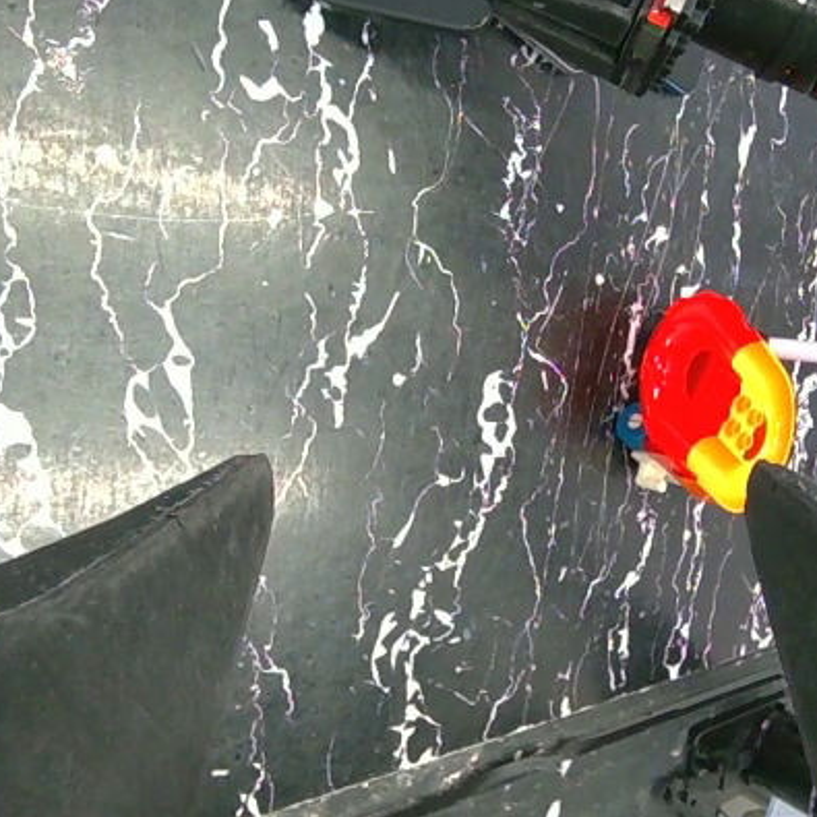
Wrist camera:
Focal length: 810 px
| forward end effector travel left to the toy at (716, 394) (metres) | 0.20 |
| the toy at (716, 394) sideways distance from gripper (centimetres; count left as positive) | -11 |
